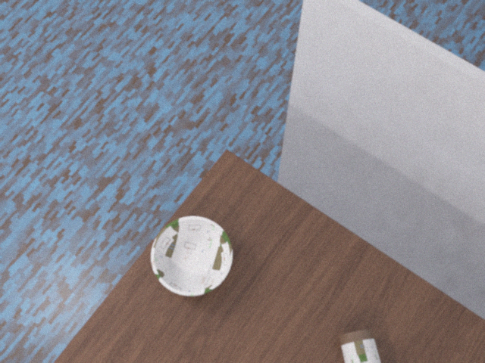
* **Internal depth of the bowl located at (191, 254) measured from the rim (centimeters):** 4
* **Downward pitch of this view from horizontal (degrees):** 68
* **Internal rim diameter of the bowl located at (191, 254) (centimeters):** 12
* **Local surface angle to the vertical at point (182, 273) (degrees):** 90
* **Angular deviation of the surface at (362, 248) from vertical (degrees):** 90
